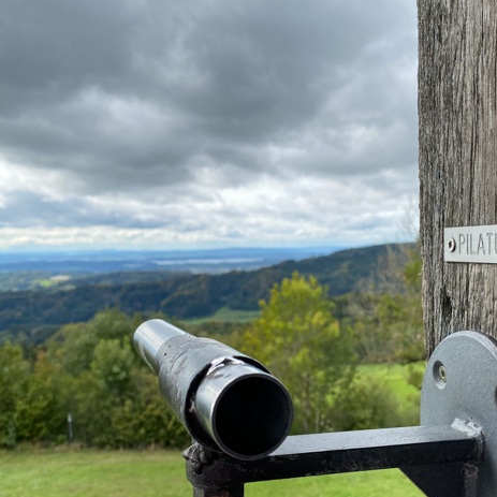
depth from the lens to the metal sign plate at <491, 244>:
22.8 in
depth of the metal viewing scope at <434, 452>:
22.8 in
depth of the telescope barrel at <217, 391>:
17.8 in
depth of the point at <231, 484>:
20.8 in
